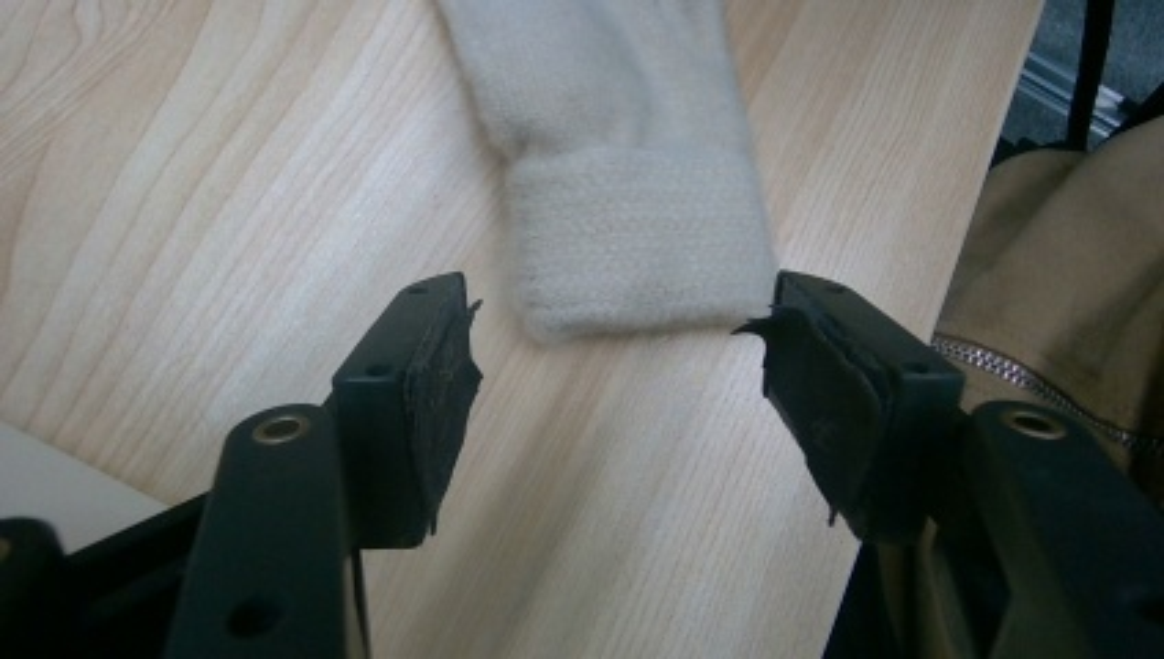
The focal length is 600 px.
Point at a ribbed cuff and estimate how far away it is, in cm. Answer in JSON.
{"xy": [641, 226], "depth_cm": 16.8}
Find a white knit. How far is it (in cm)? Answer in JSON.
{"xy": [599, 75], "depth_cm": 17.1}
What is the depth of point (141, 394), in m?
0.16
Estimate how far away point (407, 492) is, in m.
0.08
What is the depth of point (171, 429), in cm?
15.5
